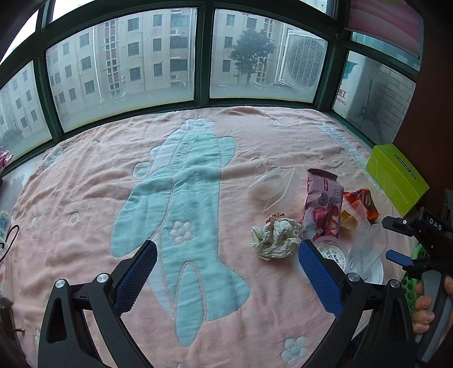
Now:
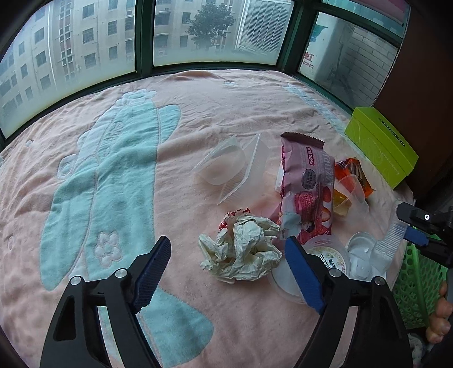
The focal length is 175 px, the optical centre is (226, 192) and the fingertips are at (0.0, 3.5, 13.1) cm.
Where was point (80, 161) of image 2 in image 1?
[156, 168]
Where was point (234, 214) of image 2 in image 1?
[275, 215]
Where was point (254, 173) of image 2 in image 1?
[288, 194]
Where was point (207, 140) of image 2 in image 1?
[257, 169]
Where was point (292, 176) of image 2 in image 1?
[312, 197]
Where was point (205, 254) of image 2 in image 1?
[255, 237]
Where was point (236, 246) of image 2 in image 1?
[275, 233]
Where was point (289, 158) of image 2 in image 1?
[311, 185]
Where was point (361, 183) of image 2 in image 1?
[367, 207]
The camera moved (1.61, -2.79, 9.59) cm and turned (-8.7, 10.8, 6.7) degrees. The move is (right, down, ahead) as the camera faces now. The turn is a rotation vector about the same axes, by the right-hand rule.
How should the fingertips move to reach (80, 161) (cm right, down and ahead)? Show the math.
Match in image 1: (156, 168)
Lens distortion: too large to triangulate
Depth by eye ~ 20.1 cm
Right of the camera ~ -22.9 cm
Down from the camera ~ -4.9 cm
From the fingertips = (right, down, depth) - fingertips = (-22.9, -4.9, 20.1) - (0.0, 3.5, 13.1) = (-22.9, -8.4, 7.0) cm
Between the fingers? no
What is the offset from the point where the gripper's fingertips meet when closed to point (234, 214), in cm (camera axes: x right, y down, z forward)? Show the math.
Match in image 1: (275, 215)
Lens distortion: small
Without the rotation = (275, 215) rotated by (8.7, -10.8, -6.7) degrees = (241, 184)
Parallax in y = 184 - 214 = -30 px
Pixels from centre = 184 - 192 = -8 px
Depth = (focal length * move down - pixels from centre * move ahead) / parallax = (175 * (-2.79) - (-8) * 9.59) / (-30) = (-488.25 - (-76.72)) / (-30) = -411.53 / (-30) = 13.7 cm
Right of the camera = (x - centre x) * depth / focal length = (234 - 226) * 13.7 / 175 = 0.6 cm
Down from the camera = (y - centre y) * depth / focal length = (214 - 192) * 13.7 / 175 = 1.7 cm
From the fingertips = (right, down, depth) - fingertips = (0.6, 1.7, 13.7) - (0.0, 3.5, 13.1) = (0.6, -1.8, 0.6) cm
Between the fingers? maybe
